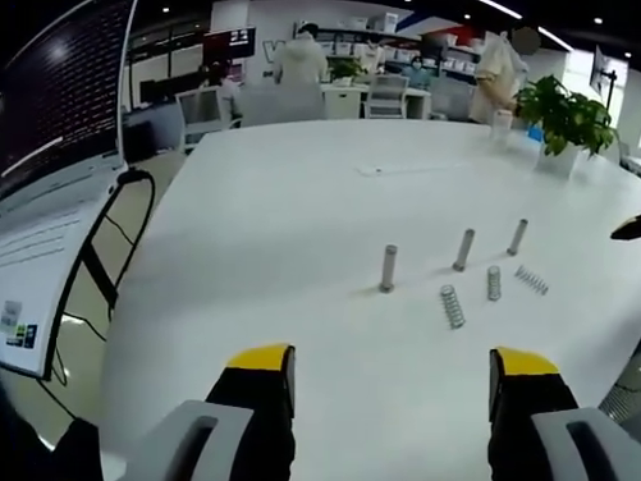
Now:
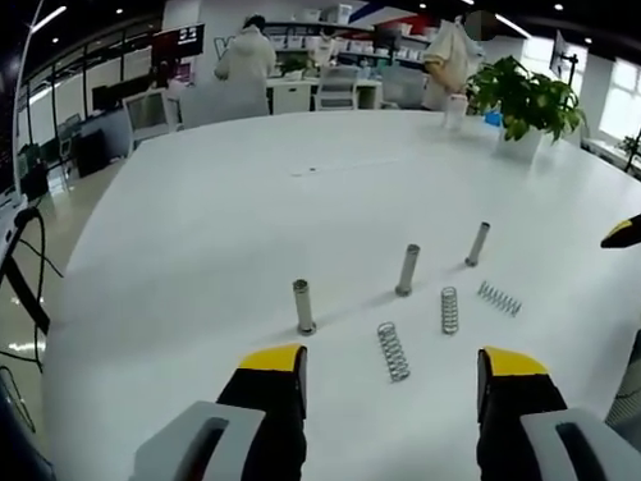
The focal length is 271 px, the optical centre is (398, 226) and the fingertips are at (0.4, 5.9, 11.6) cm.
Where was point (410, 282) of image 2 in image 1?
[465, 259]
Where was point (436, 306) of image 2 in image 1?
[484, 280]
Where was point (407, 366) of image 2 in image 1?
[462, 319]
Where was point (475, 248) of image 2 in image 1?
[515, 241]
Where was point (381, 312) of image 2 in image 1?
[441, 281]
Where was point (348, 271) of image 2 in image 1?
[414, 250]
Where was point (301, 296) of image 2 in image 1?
[386, 260]
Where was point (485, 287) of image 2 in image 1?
[521, 270]
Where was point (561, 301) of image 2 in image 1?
[583, 287]
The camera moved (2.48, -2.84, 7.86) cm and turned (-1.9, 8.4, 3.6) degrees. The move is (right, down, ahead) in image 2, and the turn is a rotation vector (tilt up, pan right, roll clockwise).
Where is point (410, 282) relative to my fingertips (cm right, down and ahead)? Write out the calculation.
Match in image 1: (465, 259)
Lens distortion: small
With the camera's turn undone = (465, 259) rotated by (1.9, -8.4, -3.6) degrees = (425, 246)
Disparity in y = 246 − 282 = -36 px
Pixels from centre = 246 − 226 = 20 px
Depth = (focal length × move down − pixels from centre × move ahead) / disparity = (271 × (-2.84) − 20 × 7.86) / (-36) = (-769.64 − 157.2) / (-36) = -926.84 / (-36) = 25.7 cm
Right of the camera = (x − centre x) × depth / focal length = (410 − 398) × 25.7 / 271 = 1.1 cm
Down from the camera = (y − centre y) × depth / focal length = (282 − 226) × 25.7 / 271 = 5.3 cm
From the fingertips = (right, down, depth) − fingertips = (1.1, 5.3, 25.7) − (0.4, 5.9, 11.6) = (0.7, -0.6, 14.1) cm
Between the fingers? no
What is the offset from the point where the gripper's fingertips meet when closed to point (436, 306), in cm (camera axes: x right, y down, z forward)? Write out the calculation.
Match in image 1: (484, 280)
Lens distortion: small
With the camera's turn undone = (484, 280) rotated by (1.9, -8.4, -3.6) degrees = (444, 265)
Disparity in y = 265 − 306 = -41 px
Pixels from centre = 265 − 226 = 39 px
Depth = (focal length × move down − pixels from centre × move ahead) / disparity = (271 × (-2.84) − 39 × 7.86) / (-41) = (-769.64 − 306.54) / (-41) = -1076.18 / (-41) = 26.2 cm
Right of the camera ≈ 3.9 cm
Down from the camera ≈ 8.0 cm
From the fingertips = (right, down, depth) − fingertips = (3.9, 8.0, 26.2) − (0.4, 5.9, 11.6) = (3.5, 2.1, 14.6) cm
Between the fingers? no
